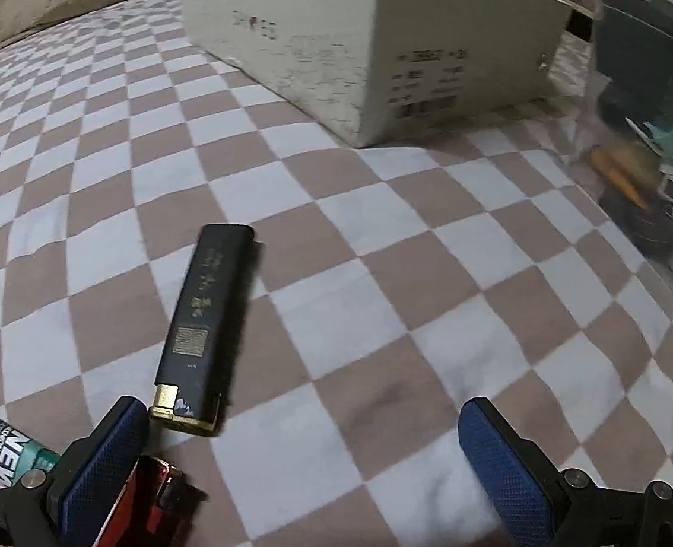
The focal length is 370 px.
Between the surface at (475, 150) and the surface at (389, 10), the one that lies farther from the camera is the surface at (475, 150).
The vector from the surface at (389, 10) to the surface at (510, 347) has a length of 16.0 cm.
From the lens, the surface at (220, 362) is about 11.3 cm away.
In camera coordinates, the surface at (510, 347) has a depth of 13.0 cm.
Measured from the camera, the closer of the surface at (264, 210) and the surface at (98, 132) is the surface at (264, 210).
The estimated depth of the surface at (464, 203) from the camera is 17.9 cm.
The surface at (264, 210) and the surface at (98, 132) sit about 15.5 cm from each other.
